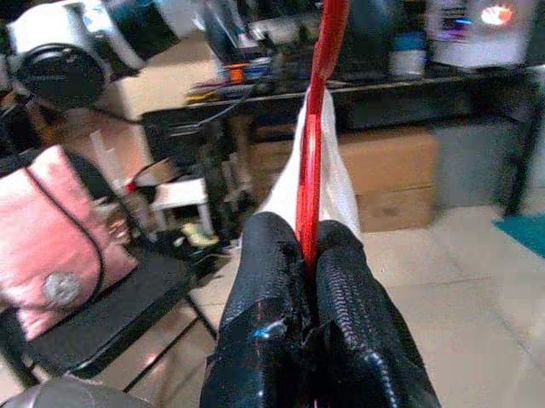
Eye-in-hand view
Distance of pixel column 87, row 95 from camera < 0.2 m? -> No
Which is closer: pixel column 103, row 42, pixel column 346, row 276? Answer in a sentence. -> Comparing pixel column 103, row 42 with pixel column 346, row 276, the nearer to the camera is pixel column 346, row 276.
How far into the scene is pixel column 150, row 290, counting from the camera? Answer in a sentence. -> From the lens, pixel column 150, row 290 is about 0.872 m away.
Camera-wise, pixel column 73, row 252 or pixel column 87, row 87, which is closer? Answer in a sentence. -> Checking pixel column 73, row 252 against pixel column 87, row 87, the one with less depth is pixel column 87, row 87.
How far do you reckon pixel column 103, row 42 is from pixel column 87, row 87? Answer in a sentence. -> As the crow flies, pixel column 103, row 42 to pixel column 87, row 87 is 0.043 m.
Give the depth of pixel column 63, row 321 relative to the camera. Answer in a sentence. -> From the viewpoint of this photo, pixel column 63, row 321 is 0.819 m away.
